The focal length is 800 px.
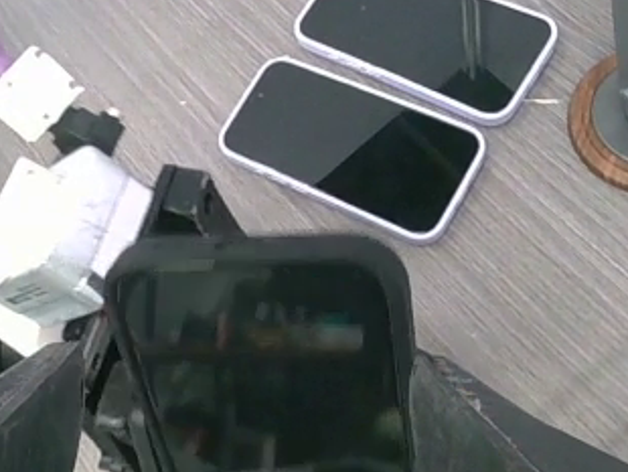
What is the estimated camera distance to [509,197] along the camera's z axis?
1.479 feet

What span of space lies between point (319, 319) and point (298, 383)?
20mm

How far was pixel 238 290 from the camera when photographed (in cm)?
18.8

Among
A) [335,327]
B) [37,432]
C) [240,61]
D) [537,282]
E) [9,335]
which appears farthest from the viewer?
[240,61]

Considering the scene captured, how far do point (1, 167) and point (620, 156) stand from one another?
1.265ft

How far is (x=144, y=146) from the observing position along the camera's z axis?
0.511m

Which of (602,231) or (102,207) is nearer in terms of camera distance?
(102,207)

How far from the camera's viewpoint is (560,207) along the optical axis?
1.454 feet

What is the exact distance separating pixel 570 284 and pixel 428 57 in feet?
0.517

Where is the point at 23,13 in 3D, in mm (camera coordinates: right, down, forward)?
(-214, -164, 577)

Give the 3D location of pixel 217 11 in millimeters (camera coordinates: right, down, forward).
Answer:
(-66, -152, 542)

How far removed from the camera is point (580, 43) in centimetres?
48.0

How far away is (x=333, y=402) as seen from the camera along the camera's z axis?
0.656ft

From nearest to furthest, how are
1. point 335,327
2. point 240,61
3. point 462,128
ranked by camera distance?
point 335,327 < point 462,128 < point 240,61

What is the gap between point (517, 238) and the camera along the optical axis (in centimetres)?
44.1

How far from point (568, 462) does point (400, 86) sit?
0.407m

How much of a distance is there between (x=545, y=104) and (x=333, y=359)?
32.0cm

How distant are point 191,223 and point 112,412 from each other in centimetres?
7.2

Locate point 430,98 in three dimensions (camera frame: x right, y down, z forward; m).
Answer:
(0.067, -0.080, 0.472)

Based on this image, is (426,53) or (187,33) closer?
(426,53)

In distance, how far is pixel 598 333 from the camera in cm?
41.3

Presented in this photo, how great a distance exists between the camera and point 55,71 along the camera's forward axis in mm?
224

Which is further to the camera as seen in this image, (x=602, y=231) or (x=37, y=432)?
(x=602, y=231)
